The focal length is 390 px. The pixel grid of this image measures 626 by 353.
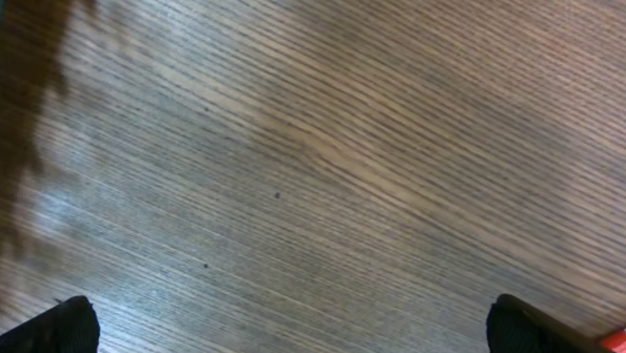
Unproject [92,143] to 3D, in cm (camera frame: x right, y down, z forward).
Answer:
(-9.4, -1.4, 16.2)

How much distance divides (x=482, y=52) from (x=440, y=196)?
2.25 inches

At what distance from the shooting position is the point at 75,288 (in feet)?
0.58

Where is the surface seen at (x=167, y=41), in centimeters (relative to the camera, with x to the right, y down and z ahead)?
(-5.8, -5.4, 15.3)

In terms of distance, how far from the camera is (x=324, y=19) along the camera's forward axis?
15.0cm

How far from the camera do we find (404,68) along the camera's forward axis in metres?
0.15

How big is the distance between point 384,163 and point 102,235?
0.13m

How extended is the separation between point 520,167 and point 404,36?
6.9cm

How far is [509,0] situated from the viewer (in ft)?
0.48

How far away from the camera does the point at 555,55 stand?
0.492 feet

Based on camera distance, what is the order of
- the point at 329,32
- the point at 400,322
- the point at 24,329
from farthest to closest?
the point at 400,322 > the point at 329,32 > the point at 24,329

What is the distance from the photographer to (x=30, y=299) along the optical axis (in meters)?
0.18

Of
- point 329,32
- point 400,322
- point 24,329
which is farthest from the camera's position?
point 400,322

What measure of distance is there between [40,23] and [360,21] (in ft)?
0.42

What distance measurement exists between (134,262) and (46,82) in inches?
3.35

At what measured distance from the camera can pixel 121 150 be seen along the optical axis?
16.2 centimetres

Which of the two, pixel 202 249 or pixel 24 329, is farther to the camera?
pixel 202 249

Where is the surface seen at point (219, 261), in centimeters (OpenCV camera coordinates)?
(-4.1, 3.7, 17.0)

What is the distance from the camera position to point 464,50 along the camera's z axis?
5.92 inches

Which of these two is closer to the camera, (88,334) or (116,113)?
(88,334)

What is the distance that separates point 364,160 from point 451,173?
35 millimetres

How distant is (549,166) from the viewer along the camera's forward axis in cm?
15.8
